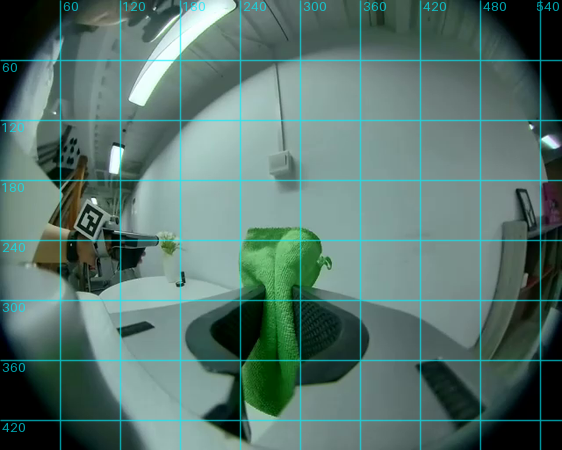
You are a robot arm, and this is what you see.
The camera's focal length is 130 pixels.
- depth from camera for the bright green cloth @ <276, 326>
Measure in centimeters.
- 9.2 cm
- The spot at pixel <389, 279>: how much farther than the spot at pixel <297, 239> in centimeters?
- 24.3 cm
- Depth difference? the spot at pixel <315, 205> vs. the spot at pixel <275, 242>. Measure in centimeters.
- 35.9 cm
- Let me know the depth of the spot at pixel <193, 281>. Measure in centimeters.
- 70.1 cm
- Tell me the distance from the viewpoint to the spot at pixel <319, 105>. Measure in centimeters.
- 46.5 cm
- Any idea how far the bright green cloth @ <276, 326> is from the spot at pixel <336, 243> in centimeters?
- 40.5 cm
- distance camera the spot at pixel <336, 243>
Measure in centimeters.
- 44.4 cm
